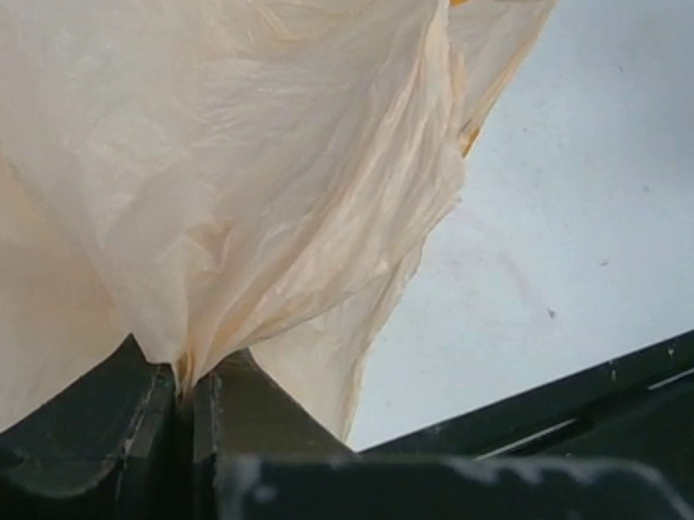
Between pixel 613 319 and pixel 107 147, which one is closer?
pixel 107 147

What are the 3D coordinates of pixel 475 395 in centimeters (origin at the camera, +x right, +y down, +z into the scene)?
(6.6, 7.2, 43.8)

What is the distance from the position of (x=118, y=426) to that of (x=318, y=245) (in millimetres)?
46

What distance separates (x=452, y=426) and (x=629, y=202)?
182mm

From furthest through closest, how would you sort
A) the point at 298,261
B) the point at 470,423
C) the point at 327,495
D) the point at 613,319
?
the point at 613,319
the point at 470,423
the point at 298,261
the point at 327,495

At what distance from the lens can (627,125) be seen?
0.499 m

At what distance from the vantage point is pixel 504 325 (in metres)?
0.448

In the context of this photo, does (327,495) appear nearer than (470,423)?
Yes

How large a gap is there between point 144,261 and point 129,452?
0.045m

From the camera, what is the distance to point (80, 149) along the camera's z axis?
0.126 meters

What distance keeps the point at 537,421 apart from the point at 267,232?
37.5cm

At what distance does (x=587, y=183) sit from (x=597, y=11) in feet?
0.337

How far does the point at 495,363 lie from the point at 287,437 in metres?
0.375

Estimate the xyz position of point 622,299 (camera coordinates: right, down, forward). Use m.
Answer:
(0.161, 0.023, 0.498)

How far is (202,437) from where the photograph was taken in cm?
8.2

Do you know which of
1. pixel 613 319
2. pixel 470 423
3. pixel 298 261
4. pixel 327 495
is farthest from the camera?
pixel 613 319

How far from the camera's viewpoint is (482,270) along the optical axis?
43.9cm

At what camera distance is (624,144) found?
0.498m

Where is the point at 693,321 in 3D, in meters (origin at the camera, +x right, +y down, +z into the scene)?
(0.214, 0.038, 0.533)

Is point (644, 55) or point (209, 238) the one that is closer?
point (209, 238)

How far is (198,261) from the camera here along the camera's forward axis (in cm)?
11.5

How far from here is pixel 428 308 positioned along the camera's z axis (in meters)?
0.420

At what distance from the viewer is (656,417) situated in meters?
0.509
